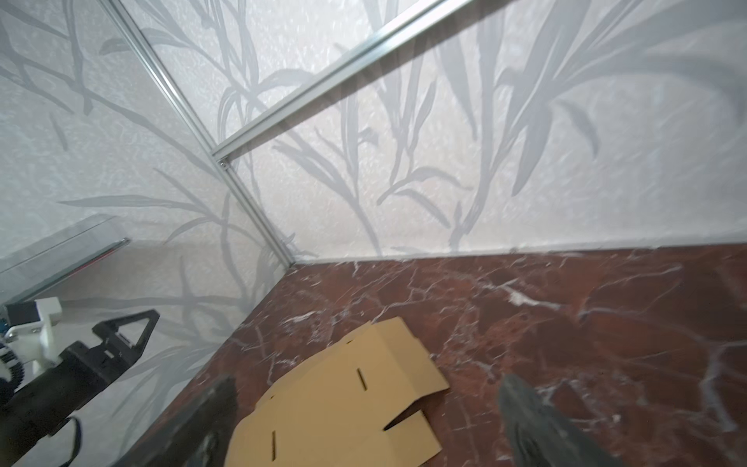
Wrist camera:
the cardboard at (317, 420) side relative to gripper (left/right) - left
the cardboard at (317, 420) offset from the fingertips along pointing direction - 7 inches
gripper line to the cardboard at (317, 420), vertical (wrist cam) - down 13 inches
